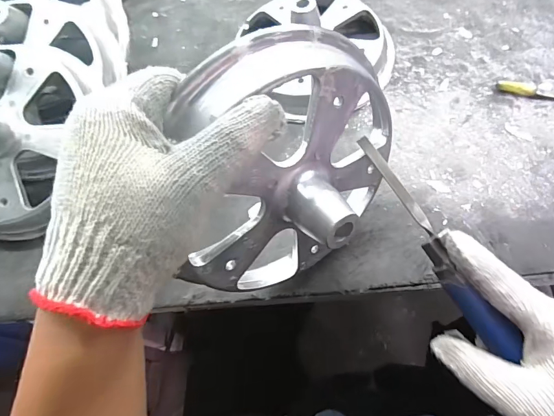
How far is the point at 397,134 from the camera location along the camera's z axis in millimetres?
432

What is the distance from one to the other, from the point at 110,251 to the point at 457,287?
226mm

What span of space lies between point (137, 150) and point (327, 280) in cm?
22.8

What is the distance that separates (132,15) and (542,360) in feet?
2.182

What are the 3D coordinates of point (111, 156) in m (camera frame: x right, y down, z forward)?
(-0.077, -0.025, 0.197)

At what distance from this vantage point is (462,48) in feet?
1.536

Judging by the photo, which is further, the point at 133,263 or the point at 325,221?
the point at 325,221

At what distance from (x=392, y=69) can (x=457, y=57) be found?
0.084 metres

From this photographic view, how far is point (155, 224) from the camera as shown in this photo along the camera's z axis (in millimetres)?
197

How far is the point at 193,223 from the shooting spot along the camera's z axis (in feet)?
0.681

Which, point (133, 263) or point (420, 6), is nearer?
point (133, 263)

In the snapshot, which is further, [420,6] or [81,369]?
[420,6]

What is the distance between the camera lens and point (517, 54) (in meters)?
0.447

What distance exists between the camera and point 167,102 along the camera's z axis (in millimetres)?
218

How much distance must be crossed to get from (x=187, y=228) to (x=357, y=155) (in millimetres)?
158

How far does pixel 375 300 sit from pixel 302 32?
838 millimetres

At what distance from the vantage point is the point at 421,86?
1.492 ft

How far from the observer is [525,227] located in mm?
355

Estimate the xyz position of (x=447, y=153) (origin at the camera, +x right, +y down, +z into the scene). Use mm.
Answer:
(189, -60, 407)

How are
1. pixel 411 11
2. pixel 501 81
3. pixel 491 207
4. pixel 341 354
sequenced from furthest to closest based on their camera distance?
pixel 341 354 > pixel 411 11 > pixel 501 81 > pixel 491 207

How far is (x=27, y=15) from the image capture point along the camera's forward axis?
485 millimetres

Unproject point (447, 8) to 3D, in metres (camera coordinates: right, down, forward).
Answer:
(0.234, -0.273, 0.503)

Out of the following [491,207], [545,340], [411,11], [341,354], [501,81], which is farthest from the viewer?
[341,354]
